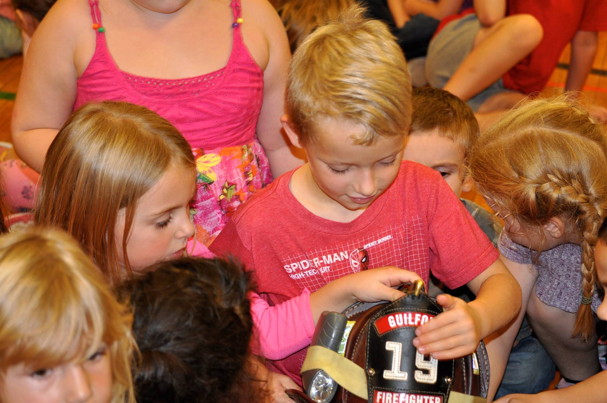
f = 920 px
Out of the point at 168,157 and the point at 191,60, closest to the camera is the point at 168,157.
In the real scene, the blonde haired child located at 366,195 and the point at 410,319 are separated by 15.6 cm, point to point.
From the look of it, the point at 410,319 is 96.3 cm from the camera.
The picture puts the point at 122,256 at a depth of 109.6 cm.
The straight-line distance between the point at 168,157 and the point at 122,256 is 13.3 cm.
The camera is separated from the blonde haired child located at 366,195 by 103.8 cm.
